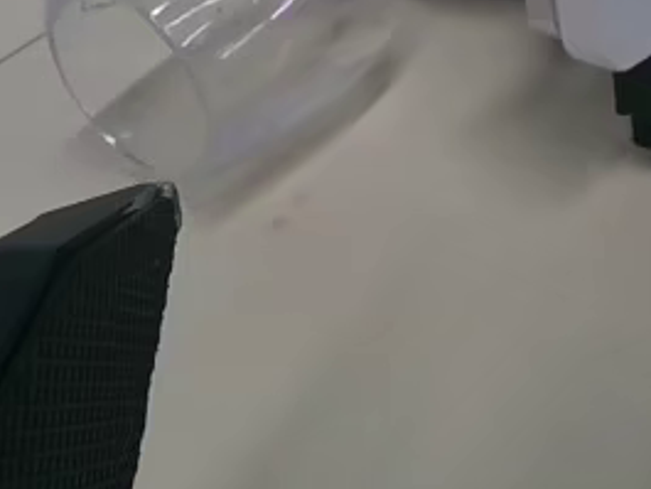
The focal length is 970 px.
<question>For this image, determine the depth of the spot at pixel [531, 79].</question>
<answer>0.271m</answer>
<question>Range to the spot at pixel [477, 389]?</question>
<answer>0.198m</answer>
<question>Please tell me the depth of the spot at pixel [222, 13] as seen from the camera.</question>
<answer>0.244m</answer>
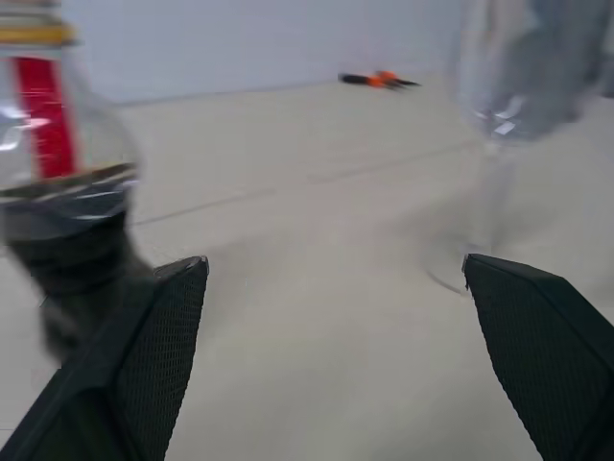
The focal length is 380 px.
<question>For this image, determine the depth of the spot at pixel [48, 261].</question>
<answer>0.136m</answer>
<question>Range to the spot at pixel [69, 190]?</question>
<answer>0.127m</answer>
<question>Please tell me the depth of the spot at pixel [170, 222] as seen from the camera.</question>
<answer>0.280m</answer>
